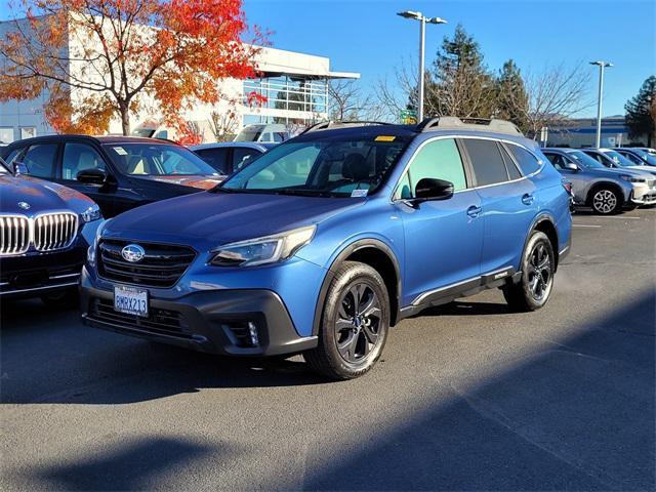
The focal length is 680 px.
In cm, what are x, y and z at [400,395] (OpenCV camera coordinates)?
(47, 97, 443)

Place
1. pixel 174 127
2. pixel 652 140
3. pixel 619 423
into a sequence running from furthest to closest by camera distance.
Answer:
pixel 652 140
pixel 174 127
pixel 619 423

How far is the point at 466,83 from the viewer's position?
110 ft

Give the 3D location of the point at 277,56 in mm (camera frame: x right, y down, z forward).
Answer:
(-3021, -11261, 40688)

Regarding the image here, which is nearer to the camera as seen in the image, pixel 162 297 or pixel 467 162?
pixel 162 297

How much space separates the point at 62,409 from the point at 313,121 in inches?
1194

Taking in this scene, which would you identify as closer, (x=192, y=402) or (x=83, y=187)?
(x=192, y=402)

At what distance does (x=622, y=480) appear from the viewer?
132 inches

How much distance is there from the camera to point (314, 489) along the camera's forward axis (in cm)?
322

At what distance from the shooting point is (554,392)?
4.52 meters

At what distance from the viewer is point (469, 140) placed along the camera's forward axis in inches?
236

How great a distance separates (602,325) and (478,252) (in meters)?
1.50

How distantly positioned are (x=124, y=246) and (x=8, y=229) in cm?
175

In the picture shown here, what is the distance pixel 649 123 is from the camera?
7169 centimetres

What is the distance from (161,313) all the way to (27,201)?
247 cm

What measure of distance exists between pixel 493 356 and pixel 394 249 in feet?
4.07

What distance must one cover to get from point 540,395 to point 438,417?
2.71ft

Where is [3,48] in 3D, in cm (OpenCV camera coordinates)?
(-717, -436, 1509)

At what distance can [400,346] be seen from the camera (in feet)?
18.1

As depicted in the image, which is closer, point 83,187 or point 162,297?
point 162,297

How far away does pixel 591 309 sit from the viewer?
6879mm

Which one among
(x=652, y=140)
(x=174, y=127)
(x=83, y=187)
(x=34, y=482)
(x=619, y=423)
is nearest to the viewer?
(x=34, y=482)

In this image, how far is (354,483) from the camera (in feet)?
10.7
